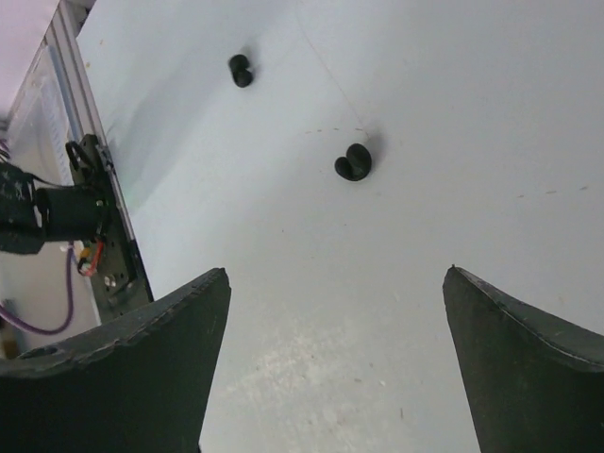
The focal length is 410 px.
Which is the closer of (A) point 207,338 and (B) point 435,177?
(A) point 207,338

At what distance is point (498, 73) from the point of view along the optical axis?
0.218 metres

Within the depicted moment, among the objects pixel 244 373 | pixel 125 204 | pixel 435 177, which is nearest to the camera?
pixel 435 177

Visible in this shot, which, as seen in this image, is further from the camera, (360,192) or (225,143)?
(225,143)

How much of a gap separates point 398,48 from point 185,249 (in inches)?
10.86

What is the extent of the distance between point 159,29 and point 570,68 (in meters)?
0.393

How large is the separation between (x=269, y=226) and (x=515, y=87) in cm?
20.6

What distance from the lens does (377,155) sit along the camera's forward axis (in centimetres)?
27.0

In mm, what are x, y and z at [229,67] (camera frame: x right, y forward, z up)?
(-59, 345, 133)

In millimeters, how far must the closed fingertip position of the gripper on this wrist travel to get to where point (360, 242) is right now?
135

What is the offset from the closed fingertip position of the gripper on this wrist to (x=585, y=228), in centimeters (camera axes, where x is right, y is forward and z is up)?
(13.0, 4.3, 1.7)

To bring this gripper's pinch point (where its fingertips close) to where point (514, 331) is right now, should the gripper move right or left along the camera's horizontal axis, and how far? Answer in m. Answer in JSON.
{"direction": "right", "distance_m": 0.034}

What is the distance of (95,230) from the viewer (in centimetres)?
49.0

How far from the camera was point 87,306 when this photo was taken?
560 mm

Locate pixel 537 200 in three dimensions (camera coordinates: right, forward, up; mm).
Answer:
(126, 206, 14)

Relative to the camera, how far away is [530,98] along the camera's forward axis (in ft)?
0.679

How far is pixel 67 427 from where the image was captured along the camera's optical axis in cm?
6.4

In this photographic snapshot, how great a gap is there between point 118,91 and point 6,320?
1.733ft

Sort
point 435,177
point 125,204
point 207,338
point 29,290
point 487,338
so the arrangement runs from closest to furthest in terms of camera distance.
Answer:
1. point 487,338
2. point 207,338
3. point 435,177
4. point 125,204
5. point 29,290

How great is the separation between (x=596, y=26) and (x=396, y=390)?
237mm

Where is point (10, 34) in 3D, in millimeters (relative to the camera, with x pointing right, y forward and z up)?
(-410, 610, 272)

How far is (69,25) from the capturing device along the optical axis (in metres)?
0.577

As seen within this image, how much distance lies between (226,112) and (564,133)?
272 mm

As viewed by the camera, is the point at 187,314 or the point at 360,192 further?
the point at 360,192

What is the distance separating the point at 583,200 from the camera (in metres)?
0.192

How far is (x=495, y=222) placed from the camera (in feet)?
0.725

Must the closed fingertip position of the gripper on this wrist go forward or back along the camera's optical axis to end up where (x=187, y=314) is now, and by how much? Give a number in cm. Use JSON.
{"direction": "back", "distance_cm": 4.1}
